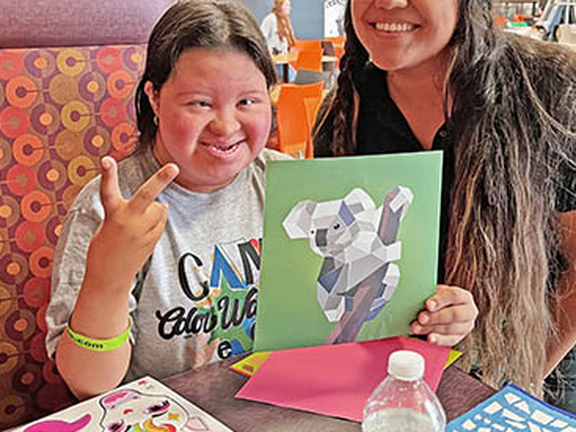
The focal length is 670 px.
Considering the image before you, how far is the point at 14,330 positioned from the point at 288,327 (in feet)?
2.28

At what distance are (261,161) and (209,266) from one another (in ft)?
0.81

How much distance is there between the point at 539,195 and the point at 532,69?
25cm

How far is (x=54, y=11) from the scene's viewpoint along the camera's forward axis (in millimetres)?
1410

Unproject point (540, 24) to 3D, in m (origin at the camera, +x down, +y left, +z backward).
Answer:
(-1.82, -2.40, -6.14)

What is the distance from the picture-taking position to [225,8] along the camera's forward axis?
3.89 ft

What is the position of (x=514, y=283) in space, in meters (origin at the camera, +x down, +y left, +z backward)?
(0.13, -0.43, -1.25)

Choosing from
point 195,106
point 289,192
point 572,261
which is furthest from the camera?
point 572,261

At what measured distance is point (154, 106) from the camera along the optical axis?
46.0 inches

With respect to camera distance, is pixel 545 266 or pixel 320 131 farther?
pixel 320 131

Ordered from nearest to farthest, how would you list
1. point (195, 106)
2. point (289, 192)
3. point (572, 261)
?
point (289, 192)
point (195, 106)
point (572, 261)

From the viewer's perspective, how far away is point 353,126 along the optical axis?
1465 mm

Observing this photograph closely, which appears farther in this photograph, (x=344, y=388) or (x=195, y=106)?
(x=195, y=106)

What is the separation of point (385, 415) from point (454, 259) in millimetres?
526

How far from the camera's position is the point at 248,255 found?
4.03 feet

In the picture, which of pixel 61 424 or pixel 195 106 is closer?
pixel 61 424

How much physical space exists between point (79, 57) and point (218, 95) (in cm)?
47

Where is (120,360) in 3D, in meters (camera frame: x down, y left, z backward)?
(0.20, 0.24, -0.98)

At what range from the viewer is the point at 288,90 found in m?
3.80

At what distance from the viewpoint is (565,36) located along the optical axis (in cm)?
655

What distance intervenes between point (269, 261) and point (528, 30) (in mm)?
8738

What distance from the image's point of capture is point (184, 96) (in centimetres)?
110

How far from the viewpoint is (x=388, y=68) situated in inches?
49.3
